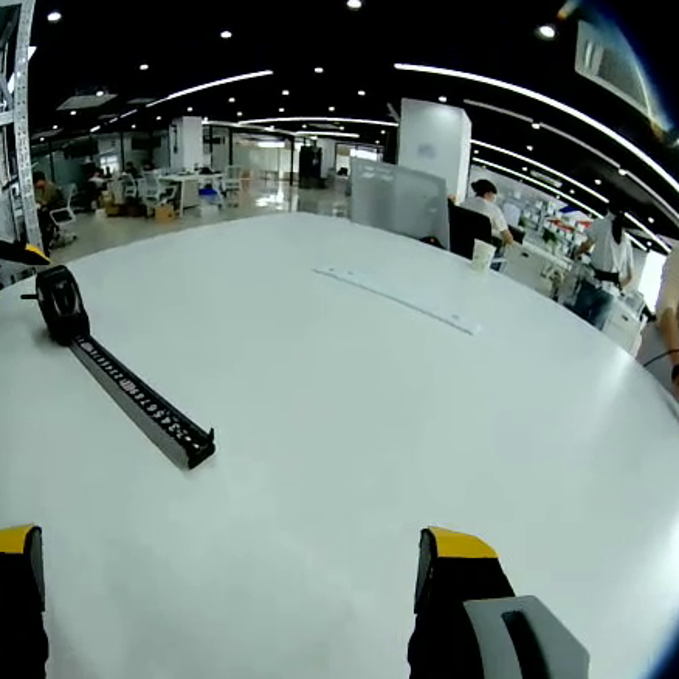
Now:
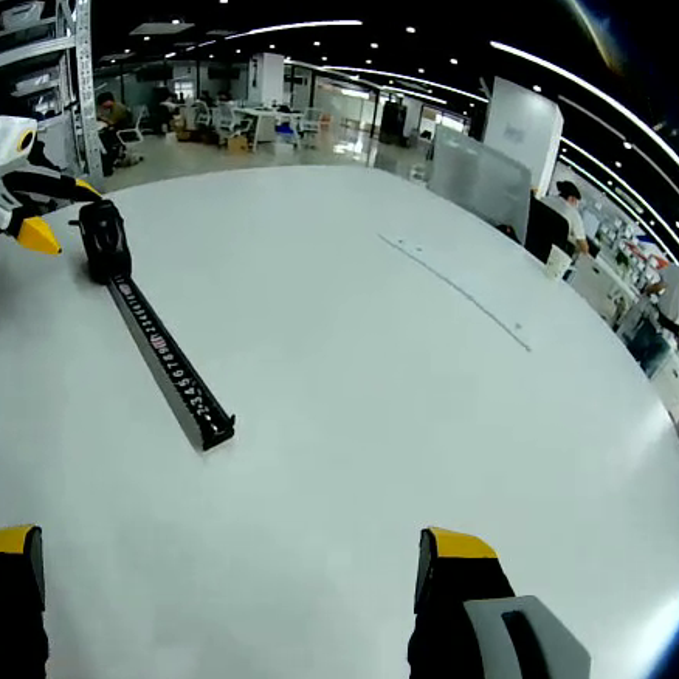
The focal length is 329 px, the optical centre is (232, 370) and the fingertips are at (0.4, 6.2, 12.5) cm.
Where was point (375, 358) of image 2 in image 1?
[330, 368]
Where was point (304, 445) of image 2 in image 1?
[281, 450]
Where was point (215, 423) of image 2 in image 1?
[196, 442]
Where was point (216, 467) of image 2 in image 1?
[201, 483]
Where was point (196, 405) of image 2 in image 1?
[174, 430]
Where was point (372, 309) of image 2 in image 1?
[319, 329]
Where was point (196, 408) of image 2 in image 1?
[175, 433]
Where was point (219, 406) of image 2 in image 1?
[197, 427]
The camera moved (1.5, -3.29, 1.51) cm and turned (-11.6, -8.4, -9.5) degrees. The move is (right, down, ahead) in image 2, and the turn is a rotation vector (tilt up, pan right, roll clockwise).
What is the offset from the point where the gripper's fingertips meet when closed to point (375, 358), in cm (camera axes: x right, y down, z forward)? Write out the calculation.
Same point in image 1: (330, 368)
Lens distortion: small
Without the rotation = (330, 368) rotated by (11.6, 8.4, 9.5) degrees = (392, 320)
Shift in y = 320 - 358 = -38 px
Pixels from centre = 320 - 370 = -50 px
Depth = (focal length * move down - pixels from centre * move ahead) / shift = (329 * (-3.29) - (-50) * 1.51) / (-38) = (-1082.41 - (-75.5)) / (-38) = -1006.91 / (-38) = 26.5 cm
Right of the camera: about 12.4 cm
Down from the camera: about -1.0 cm
From the fingertips = (right, down, depth) - fingertips = (12.4, -1.0, 26.5) - (0.4, 6.2, 12.5) = (12.0, -7.2, 14.0) cm
Between the fingers? no
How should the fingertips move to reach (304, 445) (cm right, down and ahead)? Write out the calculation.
Same point in image 1: (281, 450)
Lens distortion: small
Without the rotation = (281, 450) rotated by (11.6, 8.4, 9.5) degrees = (321, 394)
Shift in y = 394 - 445 = -51 px
Pixels from centre = 394 - 370 = 24 px
Depth = (focal length * move down - pixels from centre * move ahead) / shift = (329 * (-3.29) - 24 * 1.51) / (-51) = (-1082.41 - 36.24) / (-51) = -1118.65 / (-51) = 21.9 cm
Right of the camera: about 5.0 cm
Down from the camera: about 5.2 cm
From the fingertips = (right, down, depth) - fingertips = (5.0, 5.2, 21.9) - (0.4, 6.2, 12.5) = (4.6, -1.0, 9.4) cm
Between the fingers? no
